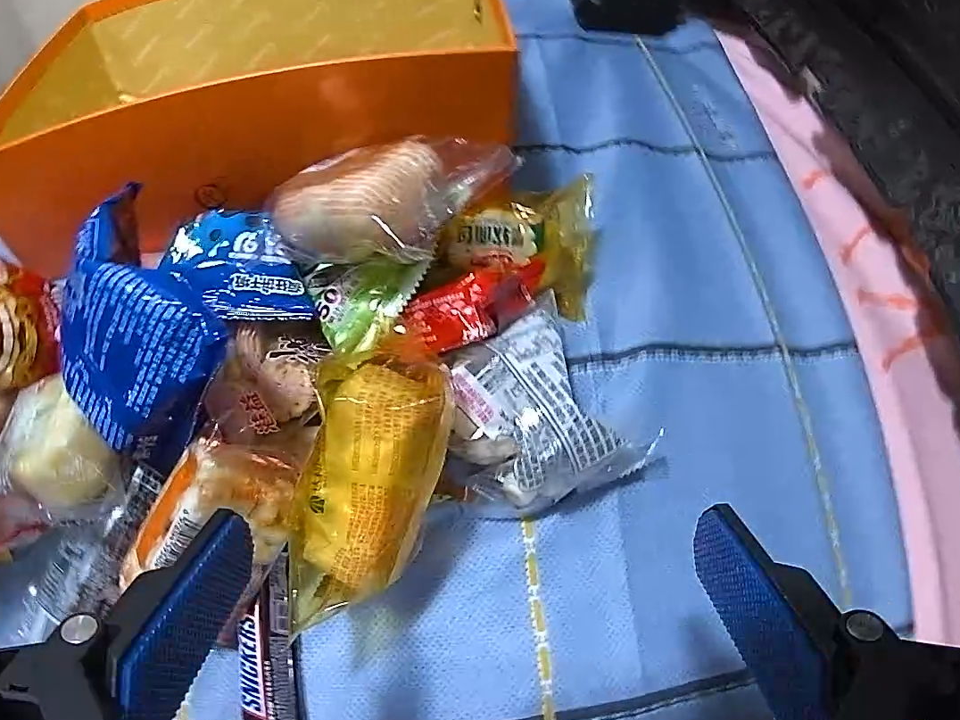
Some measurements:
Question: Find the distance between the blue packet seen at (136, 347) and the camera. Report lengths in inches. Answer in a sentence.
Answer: From where the picture was taken, the blue packet seen at (136, 347) is about 6.4 in away.

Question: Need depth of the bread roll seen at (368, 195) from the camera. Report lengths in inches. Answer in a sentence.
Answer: The depth of the bread roll seen at (368, 195) is 7.1 in.

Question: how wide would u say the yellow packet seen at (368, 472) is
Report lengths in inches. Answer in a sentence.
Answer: Side to side, the width of the yellow packet seen at (368, 472) is about 1.7 in.

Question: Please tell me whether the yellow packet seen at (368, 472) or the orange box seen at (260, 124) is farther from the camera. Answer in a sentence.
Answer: Of the yellow packet seen at (368, 472) and the orange box seen at (260, 124), the more remote from the camera is the orange box.

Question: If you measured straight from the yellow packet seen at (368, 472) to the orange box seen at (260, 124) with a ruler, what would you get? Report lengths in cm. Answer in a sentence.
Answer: The distance separating the yellow packet seen at (368, 472) and the orange box seen at (260, 124) is roughly 17.6 cm.

